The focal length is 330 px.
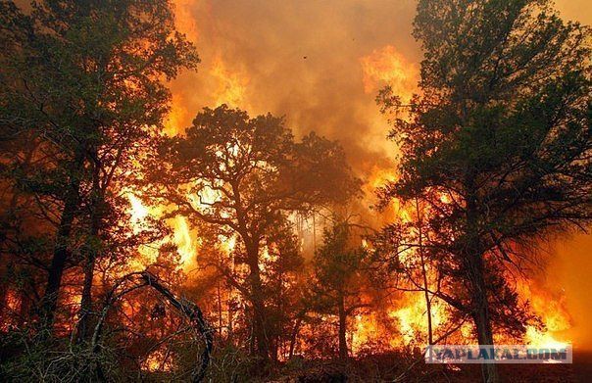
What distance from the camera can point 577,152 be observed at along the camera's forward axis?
10203 mm

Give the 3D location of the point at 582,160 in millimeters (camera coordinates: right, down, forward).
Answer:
(9030, -988, 10539)

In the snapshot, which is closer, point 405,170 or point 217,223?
point 405,170

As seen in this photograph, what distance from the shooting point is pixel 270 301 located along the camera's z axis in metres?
20.9

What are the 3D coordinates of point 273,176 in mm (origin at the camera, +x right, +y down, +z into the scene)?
(-1398, -932, 21203)

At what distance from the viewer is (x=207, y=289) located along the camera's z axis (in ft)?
74.4

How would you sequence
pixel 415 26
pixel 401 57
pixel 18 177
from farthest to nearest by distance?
1. pixel 401 57
2. pixel 415 26
3. pixel 18 177

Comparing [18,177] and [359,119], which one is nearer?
[18,177]

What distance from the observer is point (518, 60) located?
13383 millimetres

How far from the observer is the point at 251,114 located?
40.7 m

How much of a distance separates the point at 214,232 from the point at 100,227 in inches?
388

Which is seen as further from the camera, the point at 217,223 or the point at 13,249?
the point at 217,223

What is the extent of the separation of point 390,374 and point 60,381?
573 inches

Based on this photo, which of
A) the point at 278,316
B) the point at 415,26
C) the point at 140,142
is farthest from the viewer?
the point at 278,316

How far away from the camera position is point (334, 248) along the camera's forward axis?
19.4 meters

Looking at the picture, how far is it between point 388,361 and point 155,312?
18.2 metres

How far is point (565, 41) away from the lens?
1285 cm

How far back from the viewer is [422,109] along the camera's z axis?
15.6 metres

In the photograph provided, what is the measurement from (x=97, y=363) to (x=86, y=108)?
924cm

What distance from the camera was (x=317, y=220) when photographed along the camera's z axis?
30.9 metres

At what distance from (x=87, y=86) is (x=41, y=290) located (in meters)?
11.2

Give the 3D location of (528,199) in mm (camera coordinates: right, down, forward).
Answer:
(8403, 283, 12078)

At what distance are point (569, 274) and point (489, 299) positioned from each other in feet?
97.9
